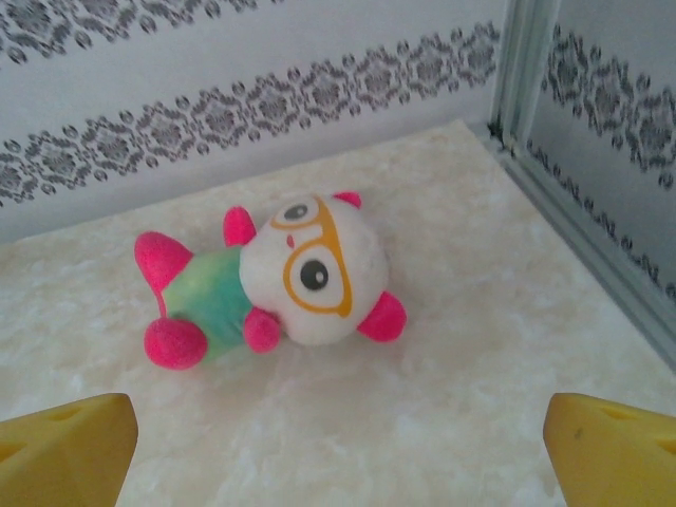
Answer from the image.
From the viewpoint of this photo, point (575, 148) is 43.7 cm away.
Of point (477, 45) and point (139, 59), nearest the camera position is point (139, 59).
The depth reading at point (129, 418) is 9.2 cm.
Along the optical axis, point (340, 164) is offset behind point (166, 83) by 7.2 cm.
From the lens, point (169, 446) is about 30.0 cm away.
